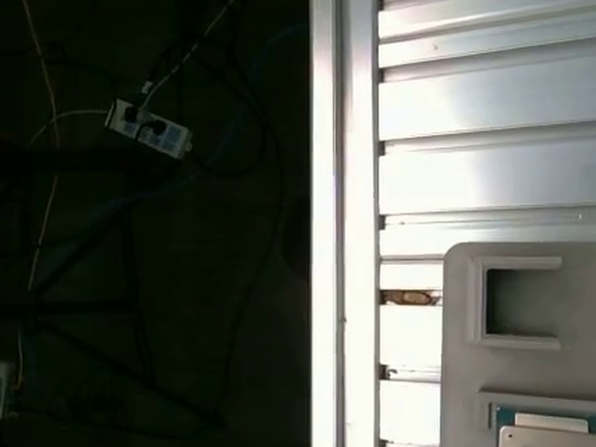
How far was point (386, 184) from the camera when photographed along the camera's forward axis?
277mm

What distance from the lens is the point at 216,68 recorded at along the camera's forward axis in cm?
115.6

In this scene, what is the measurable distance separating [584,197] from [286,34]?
0.95m

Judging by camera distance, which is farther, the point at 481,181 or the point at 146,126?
the point at 146,126

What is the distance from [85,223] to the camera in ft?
3.96

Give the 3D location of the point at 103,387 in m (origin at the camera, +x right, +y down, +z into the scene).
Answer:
(-0.432, 0.365, 1.166)

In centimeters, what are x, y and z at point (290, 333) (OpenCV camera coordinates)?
(-1.6, 21.5, 106.7)

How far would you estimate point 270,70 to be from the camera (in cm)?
112.5

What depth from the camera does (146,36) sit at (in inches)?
47.62

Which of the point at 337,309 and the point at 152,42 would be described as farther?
the point at 152,42

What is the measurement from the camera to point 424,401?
0.26 m

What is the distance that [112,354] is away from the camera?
1.17 metres

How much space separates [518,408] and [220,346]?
91.5 cm

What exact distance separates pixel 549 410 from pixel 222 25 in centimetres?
107.3

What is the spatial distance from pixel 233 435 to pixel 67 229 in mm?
592

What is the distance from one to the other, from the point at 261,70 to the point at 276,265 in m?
0.39

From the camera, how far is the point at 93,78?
48.72 inches

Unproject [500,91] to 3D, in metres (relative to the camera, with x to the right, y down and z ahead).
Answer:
(0.092, -0.060, 0.270)

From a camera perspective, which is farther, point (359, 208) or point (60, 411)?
point (60, 411)

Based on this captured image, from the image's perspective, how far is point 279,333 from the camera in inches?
42.24

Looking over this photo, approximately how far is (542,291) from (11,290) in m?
1.28
